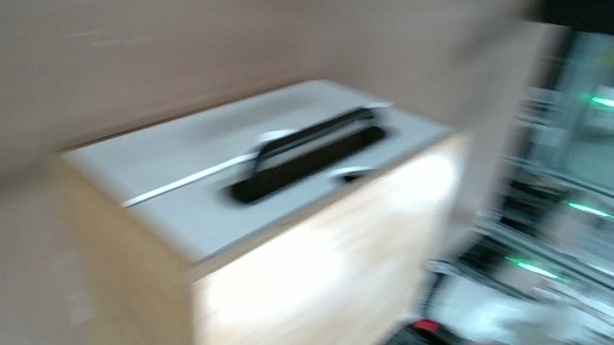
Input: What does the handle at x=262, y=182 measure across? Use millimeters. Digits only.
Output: 36
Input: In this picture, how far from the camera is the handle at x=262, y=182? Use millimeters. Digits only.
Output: 356
